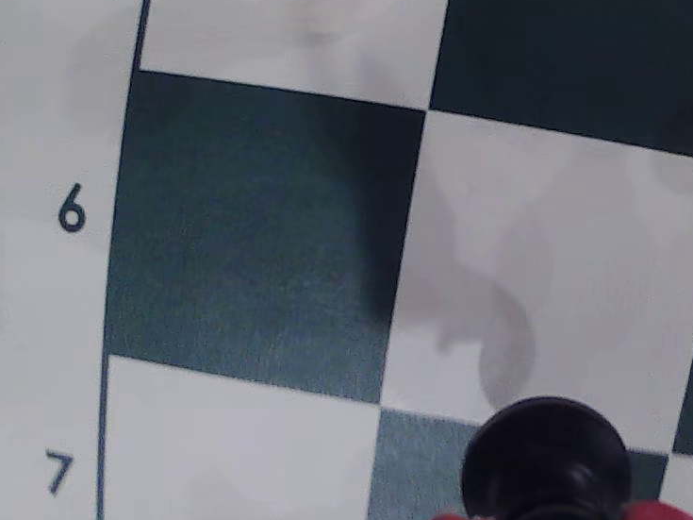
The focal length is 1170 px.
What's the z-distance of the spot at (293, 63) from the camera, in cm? 13.5 cm
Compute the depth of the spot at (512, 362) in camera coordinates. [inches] 5.5 in
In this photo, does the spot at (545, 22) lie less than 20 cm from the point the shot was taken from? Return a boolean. true
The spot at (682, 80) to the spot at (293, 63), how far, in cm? 4.5 cm
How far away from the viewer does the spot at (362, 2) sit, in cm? 12.6 cm
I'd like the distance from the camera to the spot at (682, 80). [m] 0.129 m
